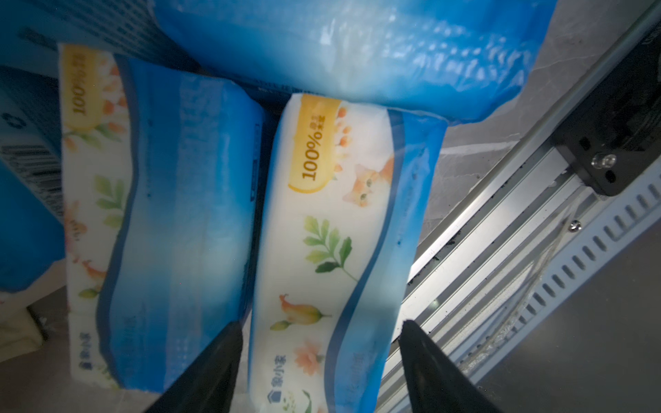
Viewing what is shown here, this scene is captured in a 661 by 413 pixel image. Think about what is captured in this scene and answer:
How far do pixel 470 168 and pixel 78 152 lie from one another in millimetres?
226

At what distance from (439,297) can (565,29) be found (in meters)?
0.211

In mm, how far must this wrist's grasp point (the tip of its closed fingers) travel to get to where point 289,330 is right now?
15

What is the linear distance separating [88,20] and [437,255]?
24.0cm

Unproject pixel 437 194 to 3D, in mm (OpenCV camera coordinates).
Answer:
(91, -6, 185)

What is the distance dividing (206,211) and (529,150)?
0.230 m

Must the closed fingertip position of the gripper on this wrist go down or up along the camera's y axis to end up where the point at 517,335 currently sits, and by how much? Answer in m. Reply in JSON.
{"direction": "down", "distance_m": 0.065}

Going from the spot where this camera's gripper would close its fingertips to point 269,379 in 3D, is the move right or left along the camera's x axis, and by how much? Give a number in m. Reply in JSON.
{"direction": "left", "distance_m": 0.024}

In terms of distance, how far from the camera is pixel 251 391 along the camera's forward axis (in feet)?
0.342

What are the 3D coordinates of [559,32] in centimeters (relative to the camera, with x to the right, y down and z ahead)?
(16.7, -11.3, 16.4)

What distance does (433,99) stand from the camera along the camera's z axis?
0.093 meters

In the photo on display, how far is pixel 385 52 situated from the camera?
85 mm

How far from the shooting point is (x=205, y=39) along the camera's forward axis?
0.085 m

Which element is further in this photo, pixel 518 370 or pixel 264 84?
pixel 518 370

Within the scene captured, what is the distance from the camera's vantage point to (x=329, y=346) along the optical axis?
3.91 inches

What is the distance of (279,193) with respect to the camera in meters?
0.088

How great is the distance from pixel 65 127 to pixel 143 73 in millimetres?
34

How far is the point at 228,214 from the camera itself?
0.092 metres

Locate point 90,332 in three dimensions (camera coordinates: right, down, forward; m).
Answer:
(-0.099, 0.052, 0.098)

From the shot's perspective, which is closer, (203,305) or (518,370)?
(203,305)

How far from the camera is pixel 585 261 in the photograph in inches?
8.01

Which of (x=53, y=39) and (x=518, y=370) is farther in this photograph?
(x=518, y=370)

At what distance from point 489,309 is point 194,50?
27.5 cm

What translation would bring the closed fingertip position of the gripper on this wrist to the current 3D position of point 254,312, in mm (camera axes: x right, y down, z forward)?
(-31, -6, 5)

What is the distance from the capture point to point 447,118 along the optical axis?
0.101m
